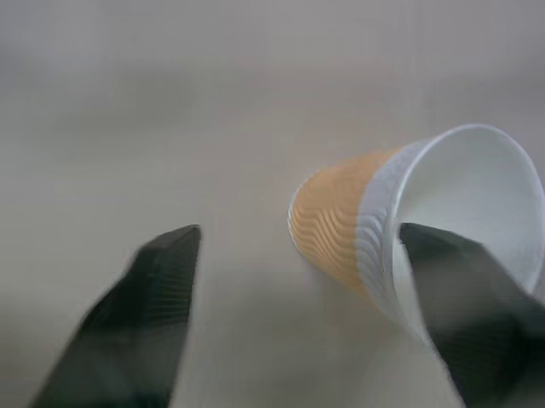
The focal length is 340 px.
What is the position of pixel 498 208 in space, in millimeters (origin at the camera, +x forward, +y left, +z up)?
(129, -90, -2)

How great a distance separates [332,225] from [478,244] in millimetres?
66

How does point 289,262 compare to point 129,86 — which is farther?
point 289,262

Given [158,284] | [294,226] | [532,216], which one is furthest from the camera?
[294,226]

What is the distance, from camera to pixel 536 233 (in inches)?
5.11

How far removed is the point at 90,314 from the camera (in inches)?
2.44

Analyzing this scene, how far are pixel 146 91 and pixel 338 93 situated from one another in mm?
106

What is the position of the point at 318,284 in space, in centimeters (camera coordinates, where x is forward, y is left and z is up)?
(19.4, -2.9, -4.6)

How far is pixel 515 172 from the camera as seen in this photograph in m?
0.12

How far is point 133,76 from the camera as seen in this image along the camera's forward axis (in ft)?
0.49

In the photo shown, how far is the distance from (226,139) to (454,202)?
107 mm

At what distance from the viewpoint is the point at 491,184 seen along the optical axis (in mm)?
126

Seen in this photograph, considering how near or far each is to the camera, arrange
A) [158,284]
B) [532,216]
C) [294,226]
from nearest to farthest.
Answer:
1. [158,284]
2. [532,216]
3. [294,226]

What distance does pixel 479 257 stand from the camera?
0.236 feet

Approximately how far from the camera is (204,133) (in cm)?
16.4

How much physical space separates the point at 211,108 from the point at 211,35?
3.5 cm

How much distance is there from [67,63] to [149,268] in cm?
11.8

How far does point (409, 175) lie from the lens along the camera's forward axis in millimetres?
106

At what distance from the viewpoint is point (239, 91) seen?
0.17 metres

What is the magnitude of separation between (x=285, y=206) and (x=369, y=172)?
0.07 m

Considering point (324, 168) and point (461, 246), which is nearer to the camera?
point (461, 246)

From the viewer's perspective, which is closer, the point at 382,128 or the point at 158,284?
the point at 158,284

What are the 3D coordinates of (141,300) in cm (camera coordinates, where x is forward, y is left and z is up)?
(6.3, 2.4, -1.8)
